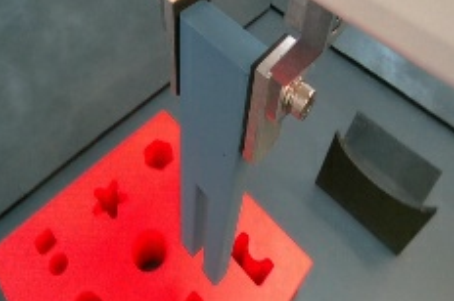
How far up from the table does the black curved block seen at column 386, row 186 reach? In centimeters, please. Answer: ~6.3cm.
